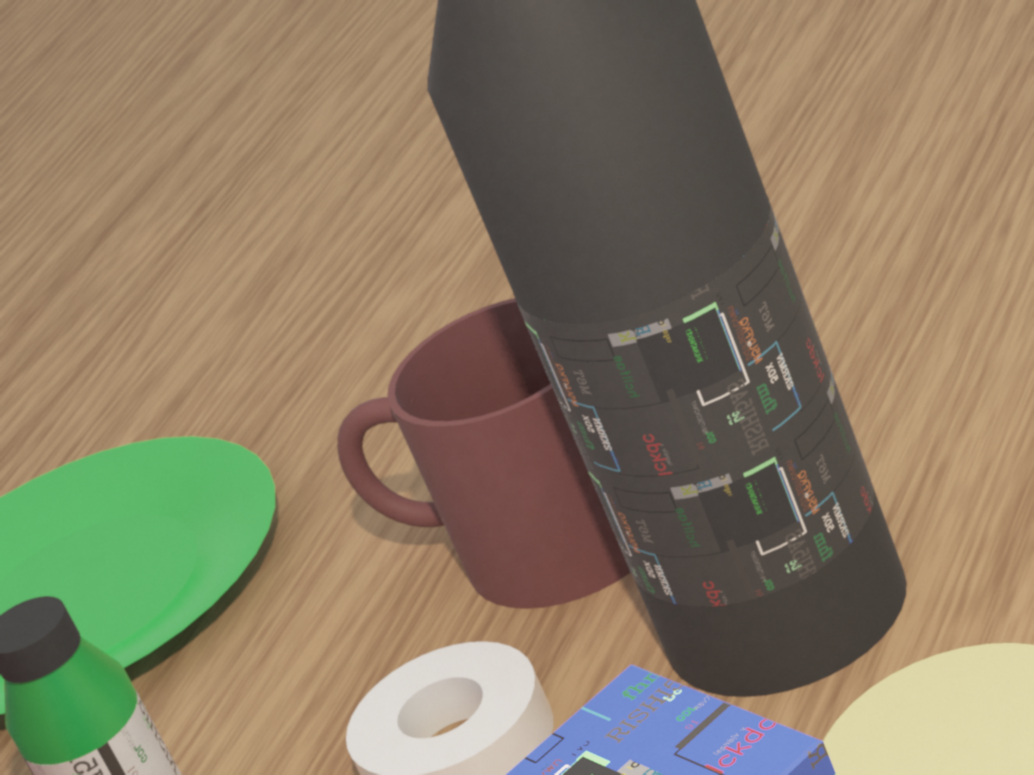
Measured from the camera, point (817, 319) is 116.5 centimetres away.
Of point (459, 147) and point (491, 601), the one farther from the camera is point (491, 601).
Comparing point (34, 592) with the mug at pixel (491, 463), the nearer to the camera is the mug at pixel (491, 463).
